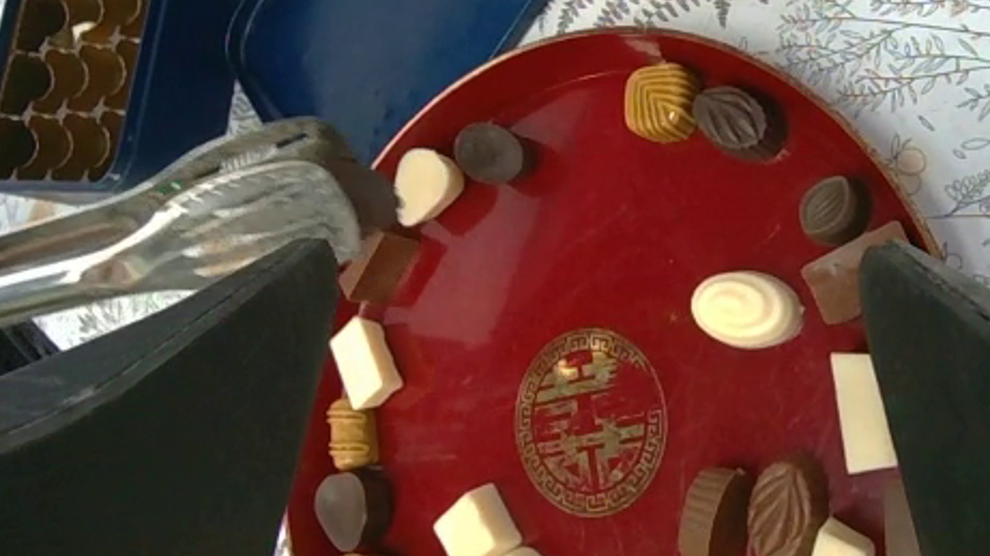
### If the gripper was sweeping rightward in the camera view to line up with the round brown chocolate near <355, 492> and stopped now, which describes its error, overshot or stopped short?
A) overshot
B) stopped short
A

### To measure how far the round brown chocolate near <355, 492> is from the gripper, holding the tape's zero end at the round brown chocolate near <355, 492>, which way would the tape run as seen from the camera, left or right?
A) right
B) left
A

